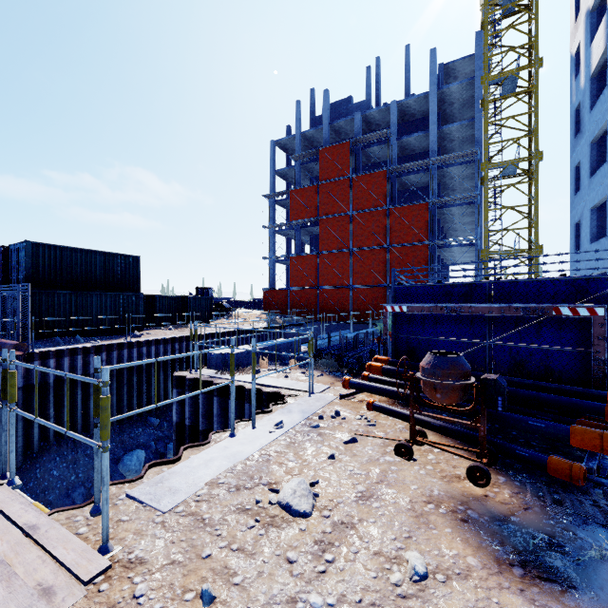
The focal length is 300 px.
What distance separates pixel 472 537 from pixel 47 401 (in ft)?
51.1

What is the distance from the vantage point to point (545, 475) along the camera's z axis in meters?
3.39

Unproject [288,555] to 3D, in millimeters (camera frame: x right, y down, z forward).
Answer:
(-119, 1905, 2305)

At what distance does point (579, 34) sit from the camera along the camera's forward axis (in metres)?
20.4

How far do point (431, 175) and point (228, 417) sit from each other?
32.0 metres

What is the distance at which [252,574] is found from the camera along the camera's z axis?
214 cm

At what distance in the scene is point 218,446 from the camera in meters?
4.04

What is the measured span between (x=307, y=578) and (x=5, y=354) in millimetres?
3761

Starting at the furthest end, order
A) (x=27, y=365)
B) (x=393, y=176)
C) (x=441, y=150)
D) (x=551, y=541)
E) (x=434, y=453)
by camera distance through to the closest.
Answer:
(x=441, y=150) → (x=393, y=176) → (x=434, y=453) → (x=27, y=365) → (x=551, y=541)

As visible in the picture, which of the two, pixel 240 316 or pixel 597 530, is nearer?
pixel 597 530

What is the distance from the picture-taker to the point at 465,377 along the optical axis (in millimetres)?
3400

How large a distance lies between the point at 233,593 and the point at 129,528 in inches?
46.2

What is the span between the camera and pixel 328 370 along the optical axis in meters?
8.70

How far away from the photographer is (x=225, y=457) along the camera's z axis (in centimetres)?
377

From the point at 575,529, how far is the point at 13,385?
5521 millimetres

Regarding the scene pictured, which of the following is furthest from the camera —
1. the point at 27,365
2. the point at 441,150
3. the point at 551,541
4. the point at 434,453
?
the point at 441,150

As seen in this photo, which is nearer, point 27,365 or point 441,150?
point 27,365

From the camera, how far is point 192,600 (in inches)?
77.0

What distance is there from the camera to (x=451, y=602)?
1.95m

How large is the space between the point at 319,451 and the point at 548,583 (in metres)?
2.31

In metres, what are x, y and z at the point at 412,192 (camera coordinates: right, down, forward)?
(12.78, -13.12, 35.72)

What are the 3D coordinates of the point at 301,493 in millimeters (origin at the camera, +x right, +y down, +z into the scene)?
(-23, 1797, 2883)

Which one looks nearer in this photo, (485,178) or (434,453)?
(434,453)
